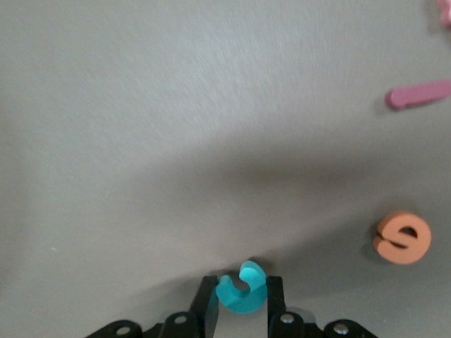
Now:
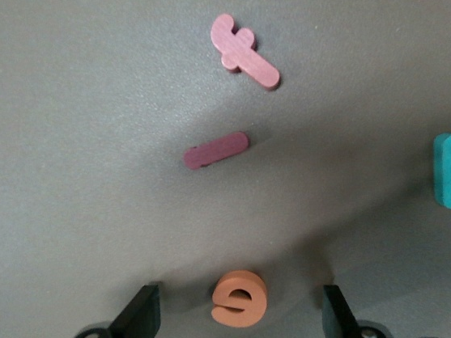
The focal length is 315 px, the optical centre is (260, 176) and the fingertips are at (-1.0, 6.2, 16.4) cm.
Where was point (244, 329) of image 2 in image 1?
[404, 266]
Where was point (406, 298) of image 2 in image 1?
out of view
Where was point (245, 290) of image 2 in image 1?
[413, 229]
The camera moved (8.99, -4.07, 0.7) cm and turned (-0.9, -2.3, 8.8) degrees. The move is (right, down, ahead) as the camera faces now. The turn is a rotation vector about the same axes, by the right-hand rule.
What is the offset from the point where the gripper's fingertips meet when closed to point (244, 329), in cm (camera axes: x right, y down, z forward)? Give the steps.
Same point in image 1: (404, 266)
Lens distortion: small
Without the rotation = (404, 266) rotated by (0.9, 2.3, -8.8) degrees = (431, 238)
Shift in x = 431 − 244 = 187 px
Pixels from centre = 431 − 260 = 171 px
Depth = (focal length × move right − pixels from centre × move ahead) ÷ shift = (315 × 8.99 − 171 × 0.7) ÷ 187 = (2831.85 − 119.7) ÷ 187 = 2712.15 ÷ 187 = 14.5 cm
Right of the camera = (x − centre x) × depth ÷ focal length = (244 − 260) × 14.5 ÷ 315 = -0.7 cm
Down from the camera = (y − centre y) × depth ÷ focal length = (329 − 176) × 14.5 ÷ 315 = 7.0 cm
From the fingertips = (right, down, depth) − fingertips = (-0.7, 7.0, 14.5) − (-1.0, 6.2, 16.4) = (0.3, 0.8, -1.9) cm
Between the fingers? yes
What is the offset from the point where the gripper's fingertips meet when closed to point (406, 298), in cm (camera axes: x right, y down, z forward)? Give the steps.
Same point in image 1: out of view, so can't triangulate
Depth by eye ≈ 14.8 cm
Right of the camera = (x − centre x) × depth ÷ focal length = (406 − 260) × 14.8 ÷ 315 = 6.9 cm
Down from the camera = (y − centre y) × depth ÷ focal length = (298 − 176) × 14.8 ÷ 315 = 5.7 cm
From the fingertips = (right, down, depth) − fingertips = (6.9, 5.7, 14.8) − (-1.0, 6.2, 16.4) = (7.9, -0.5, -1.6) cm
Between the fingers? no
